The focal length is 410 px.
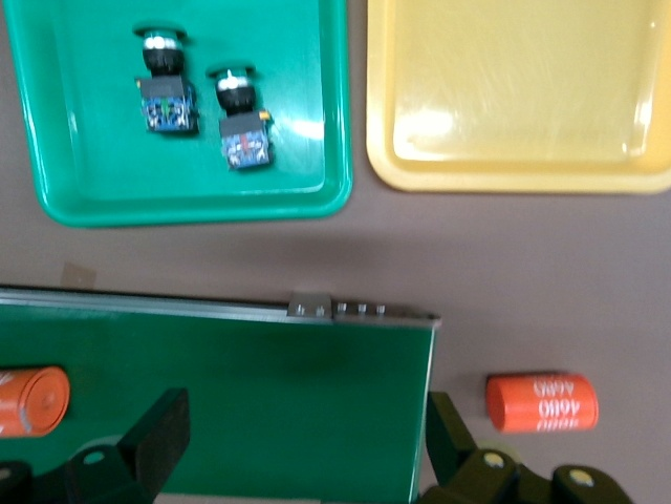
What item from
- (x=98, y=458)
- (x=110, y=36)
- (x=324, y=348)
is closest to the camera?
(x=98, y=458)

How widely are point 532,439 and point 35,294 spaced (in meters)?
0.458

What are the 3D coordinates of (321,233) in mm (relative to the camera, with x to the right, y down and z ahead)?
(-15, -18, 355)

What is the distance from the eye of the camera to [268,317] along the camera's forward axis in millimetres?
296

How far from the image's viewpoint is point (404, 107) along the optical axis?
13.19 inches

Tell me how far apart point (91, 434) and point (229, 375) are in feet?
0.385

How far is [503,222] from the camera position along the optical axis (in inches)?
13.98

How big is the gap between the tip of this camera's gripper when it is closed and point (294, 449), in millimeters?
176

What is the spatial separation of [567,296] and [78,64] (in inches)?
18.34

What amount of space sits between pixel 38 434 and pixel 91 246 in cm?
15.1

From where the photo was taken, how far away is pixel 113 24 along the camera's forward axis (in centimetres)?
32.3

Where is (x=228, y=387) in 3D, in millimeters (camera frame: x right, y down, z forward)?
(-82, 100, 303)

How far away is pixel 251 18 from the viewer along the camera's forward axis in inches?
12.73

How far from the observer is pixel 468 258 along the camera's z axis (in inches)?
14.21

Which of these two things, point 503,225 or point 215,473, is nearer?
point 215,473

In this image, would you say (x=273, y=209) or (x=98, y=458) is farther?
(x=273, y=209)

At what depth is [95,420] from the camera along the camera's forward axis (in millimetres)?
305

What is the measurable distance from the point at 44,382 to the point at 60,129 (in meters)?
0.198

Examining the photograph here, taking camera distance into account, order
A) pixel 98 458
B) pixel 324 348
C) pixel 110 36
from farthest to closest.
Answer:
pixel 110 36, pixel 324 348, pixel 98 458

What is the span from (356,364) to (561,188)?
216mm

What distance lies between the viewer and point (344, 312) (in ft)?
1.017

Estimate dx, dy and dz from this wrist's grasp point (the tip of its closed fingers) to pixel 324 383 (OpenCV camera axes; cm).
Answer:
(0.1, 3.8, 14.1)

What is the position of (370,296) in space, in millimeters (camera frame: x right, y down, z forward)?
(29, 38, 365)

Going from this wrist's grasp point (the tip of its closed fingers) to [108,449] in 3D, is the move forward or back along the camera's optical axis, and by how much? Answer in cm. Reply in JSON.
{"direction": "back", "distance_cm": 5.4}

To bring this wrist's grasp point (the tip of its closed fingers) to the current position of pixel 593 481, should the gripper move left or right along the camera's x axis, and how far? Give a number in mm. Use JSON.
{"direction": "right", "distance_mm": 70}

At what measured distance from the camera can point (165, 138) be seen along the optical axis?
0.339 m

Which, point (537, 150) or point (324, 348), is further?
point (537, 150)
